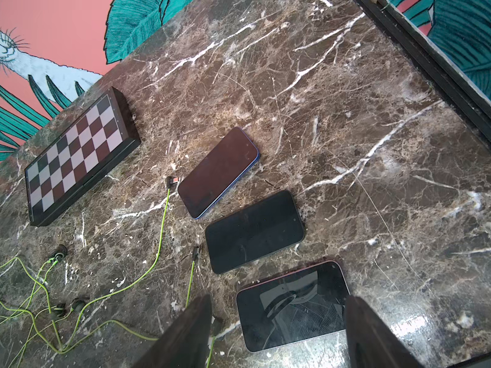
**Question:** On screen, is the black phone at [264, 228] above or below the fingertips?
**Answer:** In the photo, the black phone at [264, 228] is above the fingertips.

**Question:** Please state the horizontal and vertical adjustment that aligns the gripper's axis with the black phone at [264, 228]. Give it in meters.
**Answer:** It's 0.017 meters left and 0.086 meters down.

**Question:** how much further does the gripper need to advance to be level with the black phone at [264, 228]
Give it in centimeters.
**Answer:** Something like 17.2 centimeters.

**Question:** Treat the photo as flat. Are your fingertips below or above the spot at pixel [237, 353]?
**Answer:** The fingertips appear above the spot at pixel [237, 353] in the photo.

